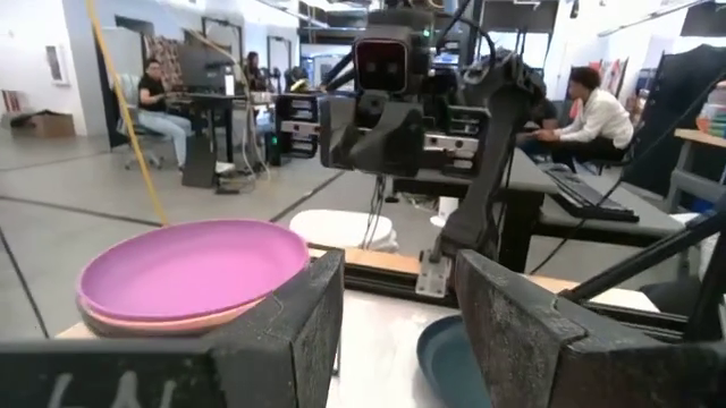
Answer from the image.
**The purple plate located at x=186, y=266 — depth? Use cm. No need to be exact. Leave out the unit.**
37

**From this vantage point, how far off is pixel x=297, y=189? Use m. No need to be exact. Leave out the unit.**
3.71

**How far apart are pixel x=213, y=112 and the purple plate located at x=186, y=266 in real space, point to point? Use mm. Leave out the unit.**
3734

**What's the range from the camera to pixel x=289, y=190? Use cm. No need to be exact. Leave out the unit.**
365

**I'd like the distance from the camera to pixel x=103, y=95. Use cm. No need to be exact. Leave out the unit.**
498

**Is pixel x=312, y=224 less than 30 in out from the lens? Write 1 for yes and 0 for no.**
0

